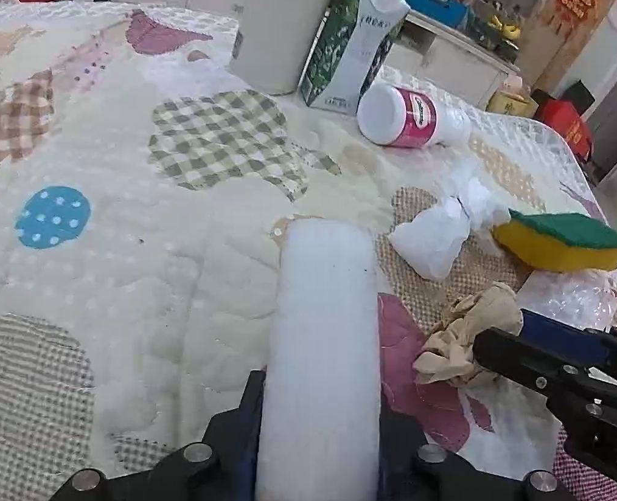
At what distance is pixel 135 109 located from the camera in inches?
8.86

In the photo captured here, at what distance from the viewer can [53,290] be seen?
13.1 centimetres

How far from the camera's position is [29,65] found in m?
0.234

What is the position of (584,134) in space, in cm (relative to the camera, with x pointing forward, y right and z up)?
(147.6, 139.6, 64.8)

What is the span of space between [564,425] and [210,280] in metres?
0.154

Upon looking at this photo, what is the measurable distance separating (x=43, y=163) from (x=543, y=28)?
2273 mm

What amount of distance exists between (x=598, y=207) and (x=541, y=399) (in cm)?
45.9

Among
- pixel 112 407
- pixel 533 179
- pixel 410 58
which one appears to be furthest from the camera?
pixel 410 58

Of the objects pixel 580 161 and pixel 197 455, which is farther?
pixel 580 161

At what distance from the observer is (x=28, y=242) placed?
13.9 cm

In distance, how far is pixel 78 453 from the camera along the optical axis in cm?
9.6

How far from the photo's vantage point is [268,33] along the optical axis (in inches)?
10.13

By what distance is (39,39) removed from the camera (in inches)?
10.64

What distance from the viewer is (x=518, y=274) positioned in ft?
0.766

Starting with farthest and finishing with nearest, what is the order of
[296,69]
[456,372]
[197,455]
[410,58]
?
[410,58], [296,69], [456,372], [197,455]

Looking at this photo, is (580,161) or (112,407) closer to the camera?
(112,407)

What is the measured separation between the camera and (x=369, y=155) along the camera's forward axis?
254 mm

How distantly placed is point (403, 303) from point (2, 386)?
0.191 metres

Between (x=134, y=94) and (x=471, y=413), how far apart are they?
0.295 metres

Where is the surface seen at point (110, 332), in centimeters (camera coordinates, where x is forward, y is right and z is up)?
(13.0, -7.8, -3.0)

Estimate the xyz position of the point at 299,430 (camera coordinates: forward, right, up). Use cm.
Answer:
(8.2, -0.2, -4.3)

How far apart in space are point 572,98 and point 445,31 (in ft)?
3.674

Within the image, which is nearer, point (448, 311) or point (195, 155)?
point (448, 311)
